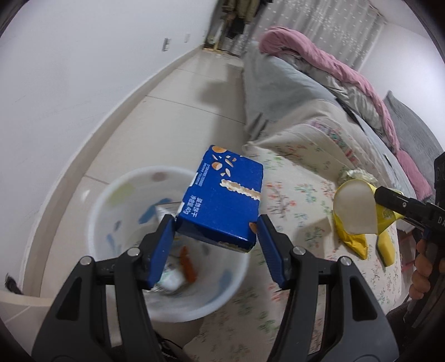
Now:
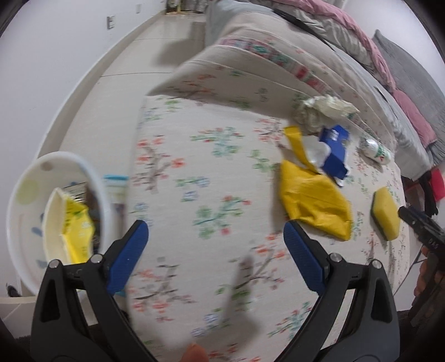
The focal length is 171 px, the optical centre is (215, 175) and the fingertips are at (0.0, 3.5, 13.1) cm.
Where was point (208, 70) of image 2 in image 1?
[304, 142]
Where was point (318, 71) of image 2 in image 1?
[357, 152]
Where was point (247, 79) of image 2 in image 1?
[322, 154]
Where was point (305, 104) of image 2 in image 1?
[347, 174]
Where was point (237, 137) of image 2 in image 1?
[314, 191]
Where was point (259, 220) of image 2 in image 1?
[328, 241]
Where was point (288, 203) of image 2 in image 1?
[341, 232]
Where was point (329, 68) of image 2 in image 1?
[363, 149]
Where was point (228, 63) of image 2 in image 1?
[316, 141]
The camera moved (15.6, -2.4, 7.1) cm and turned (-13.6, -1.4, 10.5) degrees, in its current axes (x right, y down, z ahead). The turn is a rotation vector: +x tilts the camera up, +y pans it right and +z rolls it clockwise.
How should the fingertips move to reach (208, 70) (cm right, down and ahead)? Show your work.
Same point in image 1: (304, 142)
Lens distortion: too large to triangulate
Depth by eye ~ 17.6 cm
Right of the camera ~ -0.9 cm
Down from the camera ~ -12.5 cm
From the fingertips = (right, down, depth) - fingertips = (-0.9, -12.5, 17.6) - (0.0, 3.5, 13.1) = (-0.9, -16.0, 4.5) cm
If I closed now, would that point be between the fingertips? no
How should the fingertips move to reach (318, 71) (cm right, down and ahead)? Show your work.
Same point in image 1: (357, 152)
Lens distortion: too large to triangulate
Depth by eye ~ 17.9 cm
Right of the camera ~ 14.8 cm
Down from the camera ~ -14.8 cm
From the fingertips = (right, down, depth) - fingertips = (14.8, -14.8, 17.9) - (0.0, 3.5, 13.1) = (14.8, -18.3, 4.8) cm
If I closed now, would that point be between the fingertips? no
